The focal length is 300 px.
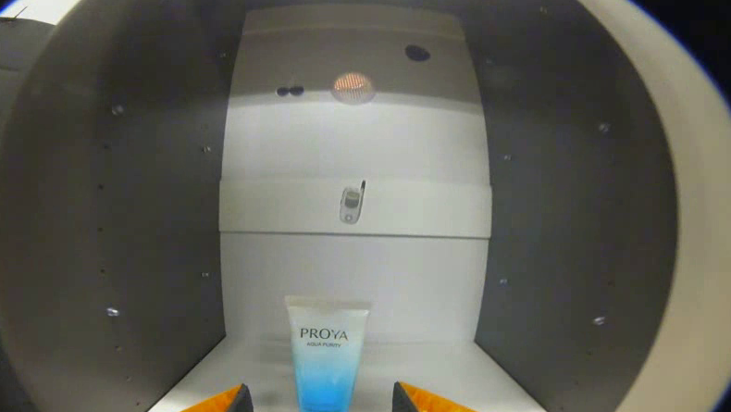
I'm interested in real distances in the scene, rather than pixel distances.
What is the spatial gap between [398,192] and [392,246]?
0.243 ft

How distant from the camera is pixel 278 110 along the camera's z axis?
1.208 feet

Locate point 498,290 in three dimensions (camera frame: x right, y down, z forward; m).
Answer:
(0.158, 0.104, 0.318)

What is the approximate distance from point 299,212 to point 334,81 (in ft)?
0.695

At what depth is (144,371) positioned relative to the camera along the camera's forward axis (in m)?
0.157

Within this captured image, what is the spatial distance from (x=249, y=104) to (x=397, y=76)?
0.203 metres

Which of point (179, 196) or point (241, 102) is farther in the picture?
point (241, 102)

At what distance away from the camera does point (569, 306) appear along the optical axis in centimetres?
18.8

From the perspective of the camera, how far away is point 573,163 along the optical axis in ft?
0.672

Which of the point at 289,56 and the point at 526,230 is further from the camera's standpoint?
the point at 289,56

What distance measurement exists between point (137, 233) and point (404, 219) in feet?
0.911

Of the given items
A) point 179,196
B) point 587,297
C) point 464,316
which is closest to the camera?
point 587,297

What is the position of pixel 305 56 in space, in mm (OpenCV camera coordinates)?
(-75, -255, 386)

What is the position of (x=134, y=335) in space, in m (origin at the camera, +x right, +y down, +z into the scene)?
(-0.174, 0.104, 0.159)

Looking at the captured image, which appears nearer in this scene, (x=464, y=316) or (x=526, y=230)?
(x=526, y=230)

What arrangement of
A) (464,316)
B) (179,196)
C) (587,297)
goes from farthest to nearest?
1. (464,316)
2. (179,196)
3. (587,297)

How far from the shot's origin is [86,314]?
4.56 inches

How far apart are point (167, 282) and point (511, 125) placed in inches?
15.76

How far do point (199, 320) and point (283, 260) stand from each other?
127mm

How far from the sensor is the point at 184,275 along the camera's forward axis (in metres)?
0.251

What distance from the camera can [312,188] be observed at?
353 mm

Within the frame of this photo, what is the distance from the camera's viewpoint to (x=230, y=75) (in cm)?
36.2

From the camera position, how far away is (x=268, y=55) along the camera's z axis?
0.383m
